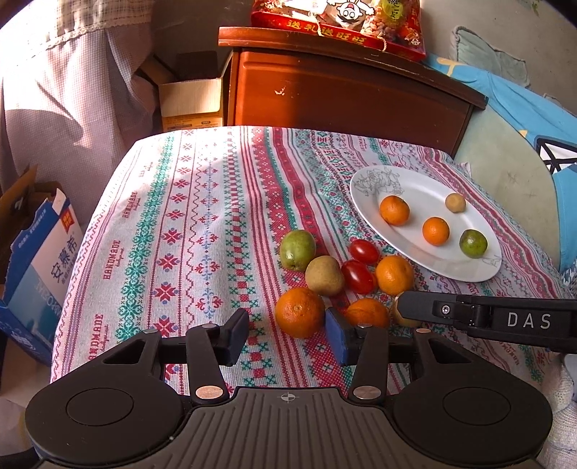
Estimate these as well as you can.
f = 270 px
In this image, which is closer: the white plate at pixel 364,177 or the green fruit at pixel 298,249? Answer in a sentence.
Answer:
For the white plate at pixel 364,177 versus the green fruit at pixel 298,249, closer to the camera is the green fruit.
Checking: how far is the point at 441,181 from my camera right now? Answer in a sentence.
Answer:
The depth of the point at 441,181 is 15.1 in.
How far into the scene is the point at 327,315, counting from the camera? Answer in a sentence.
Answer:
Seen from the camera, the point at 327,315 lies at a depth of 5.5 in.
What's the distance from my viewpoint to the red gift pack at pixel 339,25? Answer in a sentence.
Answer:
The photo places the red gift pack at pixel 339,25 at a depth of 16.5 in.
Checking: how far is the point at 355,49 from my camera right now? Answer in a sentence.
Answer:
Seen from the camera, the point at 355,49 lies at a depth of 11.7 in.
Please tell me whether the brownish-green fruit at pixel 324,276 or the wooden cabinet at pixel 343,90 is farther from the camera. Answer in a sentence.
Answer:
From the camera's viewpoint, the farther of the brownish-green fruit at pixel 324,276 and the wooden cabinet at pixel 343,90 is the wooden cabinet.
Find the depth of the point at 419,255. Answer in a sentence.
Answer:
Along the camera's viewing axis, the point at 419,255 is 8.8 in out.
